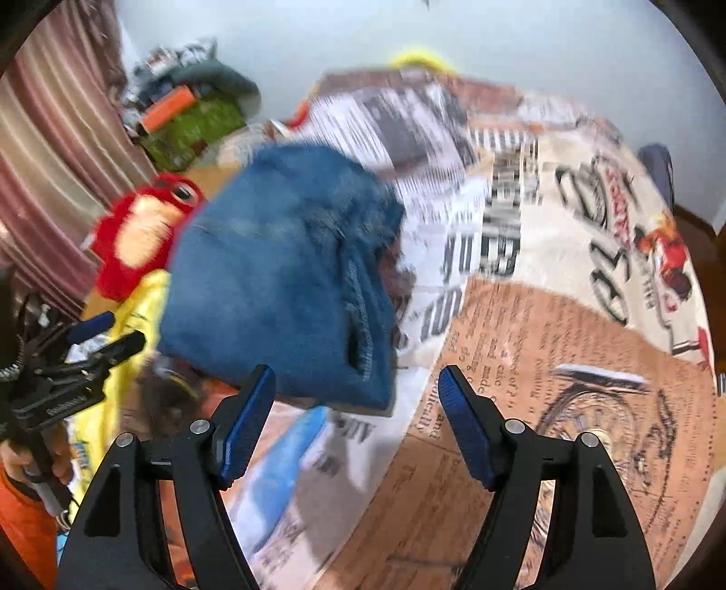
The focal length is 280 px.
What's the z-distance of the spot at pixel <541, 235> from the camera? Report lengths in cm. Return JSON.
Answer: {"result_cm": 20.4}
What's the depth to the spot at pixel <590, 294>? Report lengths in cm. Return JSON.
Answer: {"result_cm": 16.1}
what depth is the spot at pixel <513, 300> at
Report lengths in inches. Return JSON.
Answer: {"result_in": 7.3}
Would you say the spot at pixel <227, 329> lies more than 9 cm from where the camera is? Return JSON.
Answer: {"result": true}
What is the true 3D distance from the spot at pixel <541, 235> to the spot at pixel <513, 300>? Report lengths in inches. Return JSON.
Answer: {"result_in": 3.1}
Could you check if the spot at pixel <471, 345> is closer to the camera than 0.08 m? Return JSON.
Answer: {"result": false}
